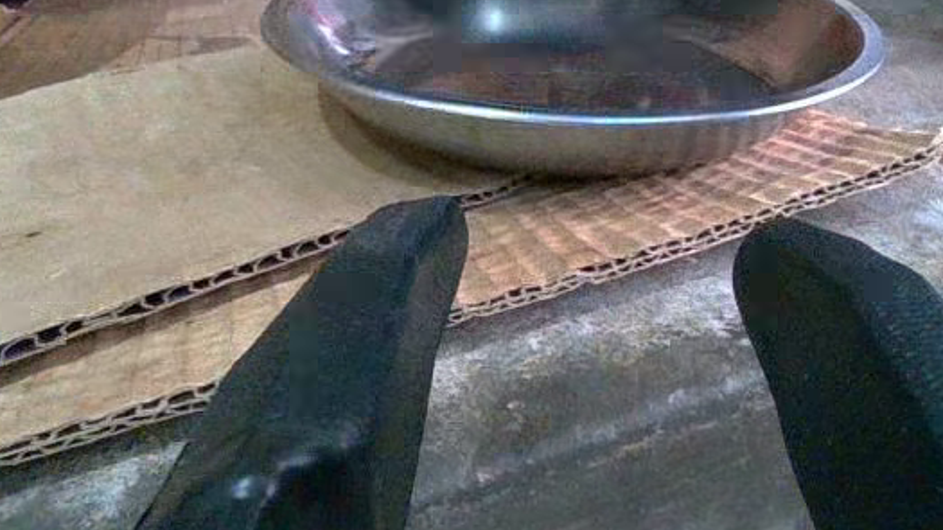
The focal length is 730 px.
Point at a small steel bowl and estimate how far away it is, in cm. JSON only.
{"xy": [661, 76], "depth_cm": 24.9}
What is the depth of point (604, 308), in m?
0.150
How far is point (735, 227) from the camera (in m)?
0.162
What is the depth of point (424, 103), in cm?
16.0
